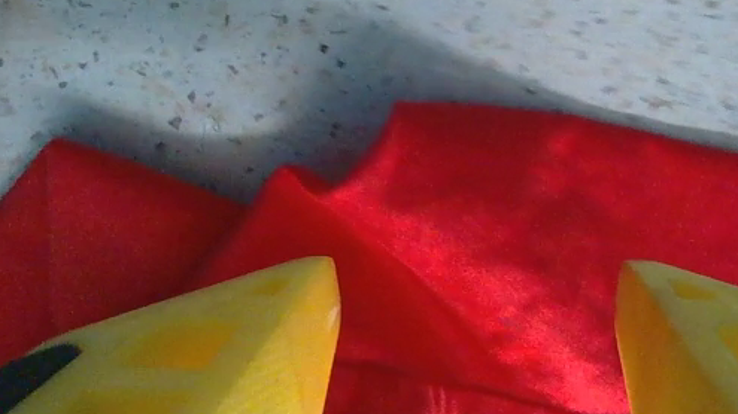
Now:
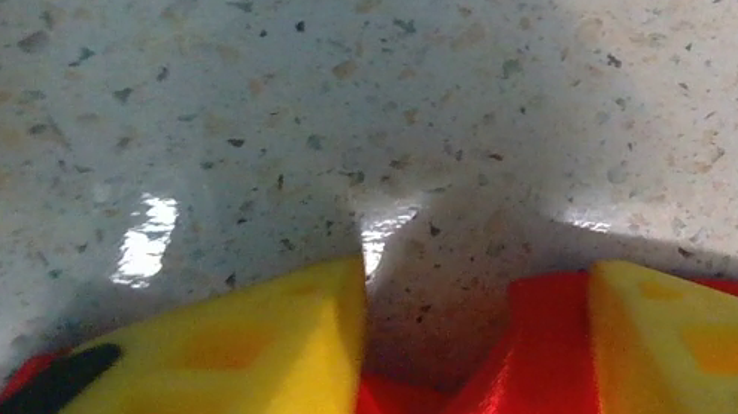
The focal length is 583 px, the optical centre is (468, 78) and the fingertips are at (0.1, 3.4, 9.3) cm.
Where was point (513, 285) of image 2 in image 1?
[397, 106]
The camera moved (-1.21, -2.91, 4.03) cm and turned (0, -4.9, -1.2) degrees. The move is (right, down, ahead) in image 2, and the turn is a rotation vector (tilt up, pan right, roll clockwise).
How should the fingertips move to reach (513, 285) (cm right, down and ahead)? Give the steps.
Match in image 1: (397, 106)
Lens distortion: small
With the camera's turn undone = (397, 106) rotated by (0, 4.9, 1.2) degrees = (447, 105)
Parallax in y = 105 - 285 = -180 px
Pixels from centre = 105 - 78 = 27 px
Depth = (focal length × move down - pixels from centre × move ahead) / parallax = (583 × (-2.91) - 27 × 4.03) / (-180) = (-1696.53 - 108.81) / (-180) = -1805.34 / (-180) = 10.0 cm
Right of the camera = (x - centre x) × depth / focal length = (513 - 468) × 10.0 / 583 = 0.8 cm
Down from the camera = (y - centre y) × depth / focal length = (285 - 78) × 10.0 / 583 = 3.6 cm
From the fingertips = (right, down, depth) - fingertips = (0.8, 3.6, 10.0) - (0.1, 3.4, 9.3) = (0.7, 0.2, 0.7) cm
If I closed now, would that point be between the fingertips? maybe
